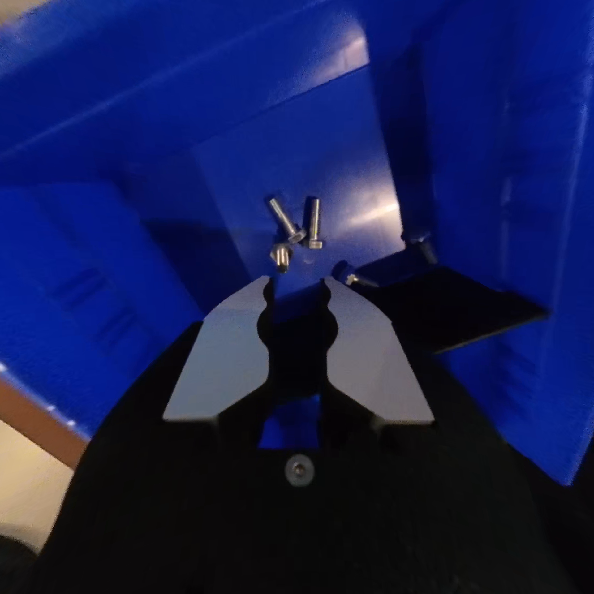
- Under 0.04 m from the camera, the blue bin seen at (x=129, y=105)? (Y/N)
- N
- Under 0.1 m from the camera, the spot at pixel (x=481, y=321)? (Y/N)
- N
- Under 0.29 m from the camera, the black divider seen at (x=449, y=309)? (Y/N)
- Y
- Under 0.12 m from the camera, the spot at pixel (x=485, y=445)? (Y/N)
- Y
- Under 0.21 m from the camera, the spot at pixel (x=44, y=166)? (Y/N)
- Y
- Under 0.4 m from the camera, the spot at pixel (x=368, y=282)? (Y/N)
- Y
